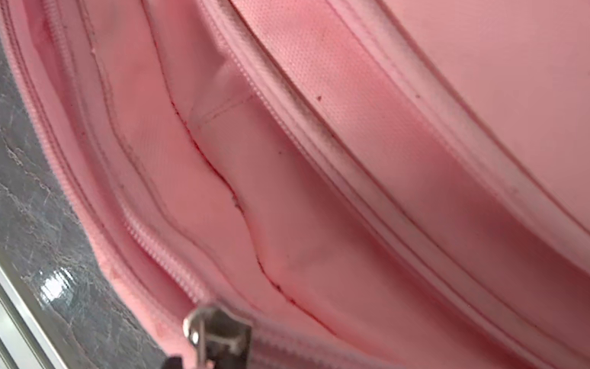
### Calculate the distance from the slider at pixel (216, 334) to the open track at pixel (92, 95). Use millimeters. Roughly is fine.
78mm

### Report the depth value at the backpack at pixel (485, 48). Use millimeters. Roughly is fine.
112mm

### how far away is the slider at pixel (216, 334) from the camera in this shot
Use millimeters. Roughly is fine.
96mm

### How far into the scene is the point at (113, 29), counting from the camera in millimeters? Roughly is fine.
147mm

### what is distance of the open track at pixel (92, 95) to the camera
Use millimeters. Roughly is fine.
139mm

### What's the camera depth reading for the point at (15, 282) in millimeters? Roughly is fine.
323mm

